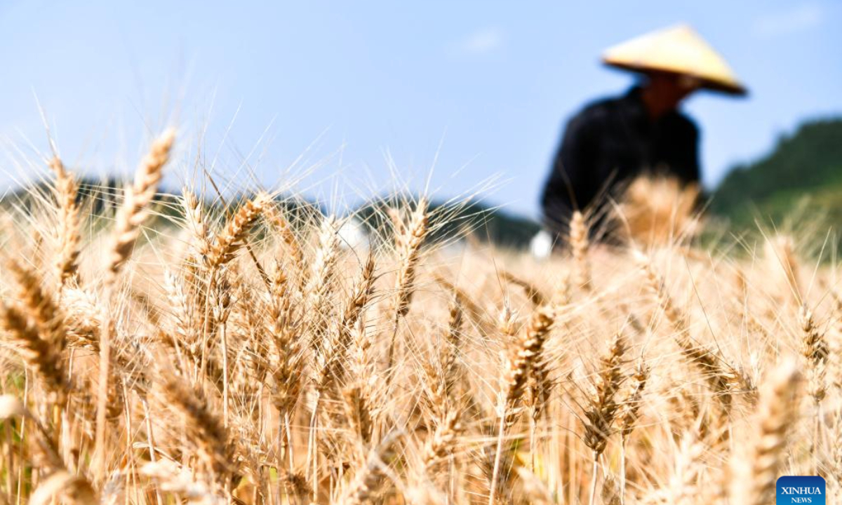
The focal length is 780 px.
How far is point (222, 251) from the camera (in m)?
0.897
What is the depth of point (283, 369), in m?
0.892
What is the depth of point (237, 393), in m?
0.936
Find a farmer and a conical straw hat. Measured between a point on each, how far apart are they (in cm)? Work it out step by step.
Farmer: pixel (636, 125), depth ≈ 217.9 cm
Conical straw hat: pixel (676, 58), depth ≈ 228.3 cm
Difference across the image ≈ 25.6 cm
Depth difference = 228.3 - 217.9 = 10.4 cm
Straight-line distance = √(difference across the image² + depth difference²) = √(25.6² + 10.4²) = 27.6 cm
